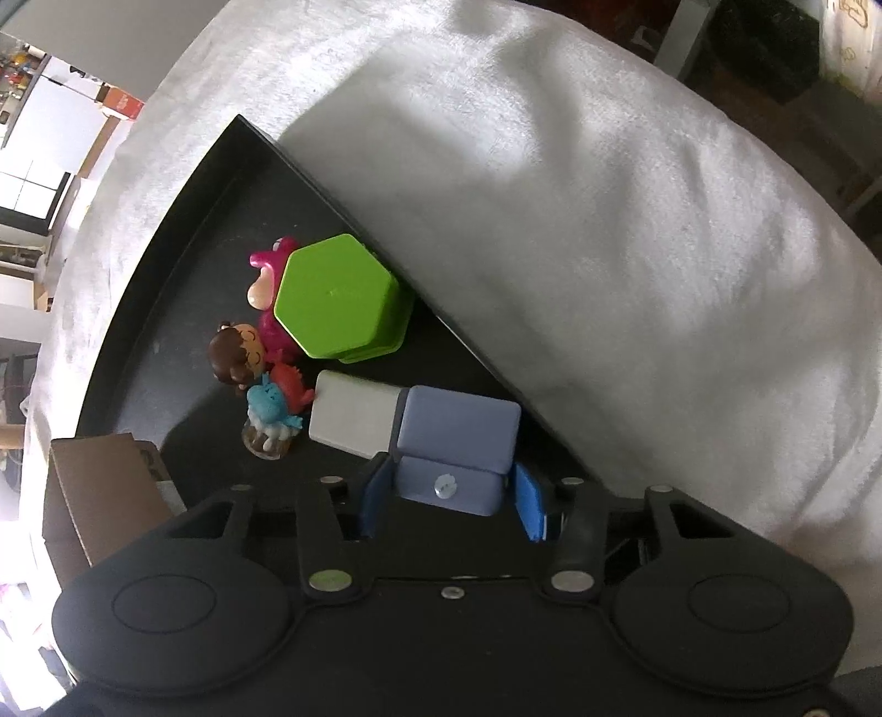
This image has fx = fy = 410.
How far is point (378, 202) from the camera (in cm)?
20.4
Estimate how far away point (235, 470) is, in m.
0.23
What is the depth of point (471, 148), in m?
0.18
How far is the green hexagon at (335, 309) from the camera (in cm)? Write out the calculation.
True size ≈ 4.5 cm
Opposite edges: (301, 346), (380, 263)
Apparent size = sqrt((380 - 301)^2 + (346 - 263)^2) = 115 px
Distance = focal length * true size / apparent size = 410 * 4.5 / 115 = 16.0 cm
